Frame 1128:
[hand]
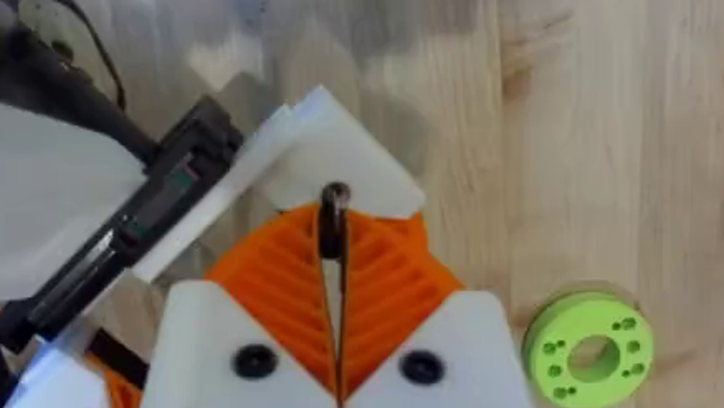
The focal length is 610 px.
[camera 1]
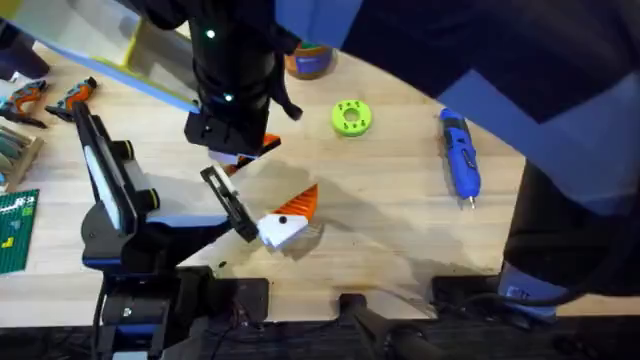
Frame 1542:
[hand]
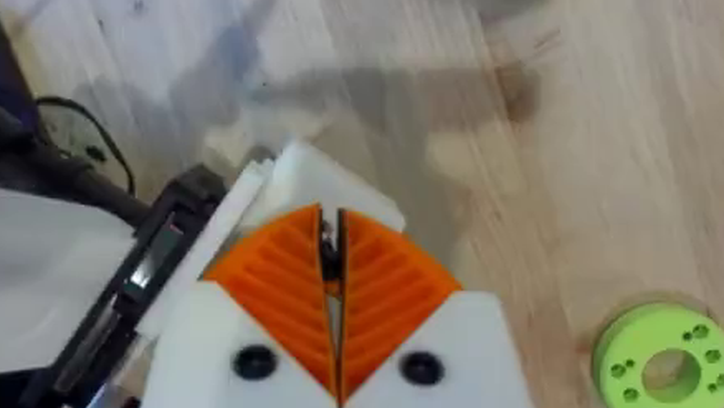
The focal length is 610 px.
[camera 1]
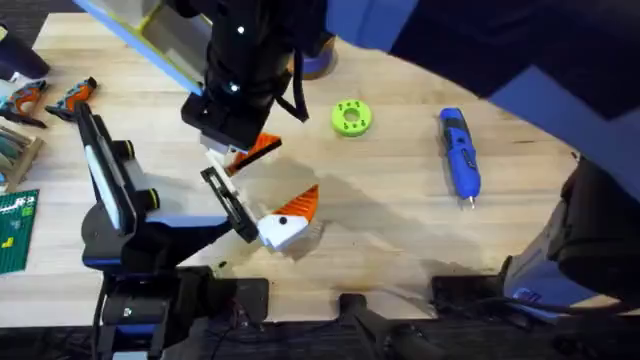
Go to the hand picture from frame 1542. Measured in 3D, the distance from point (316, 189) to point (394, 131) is 0.18 m.
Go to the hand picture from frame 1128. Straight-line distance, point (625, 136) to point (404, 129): 0.15 m.
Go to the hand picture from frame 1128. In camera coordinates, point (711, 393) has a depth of 0.48 m.
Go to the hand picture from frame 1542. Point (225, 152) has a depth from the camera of 0.39 m.
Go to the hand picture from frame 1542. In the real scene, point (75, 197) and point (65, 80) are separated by 0.21 m, point to point.
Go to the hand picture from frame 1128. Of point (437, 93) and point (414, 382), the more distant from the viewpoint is point (437, 93).
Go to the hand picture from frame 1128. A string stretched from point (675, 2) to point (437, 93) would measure 0.15 m.
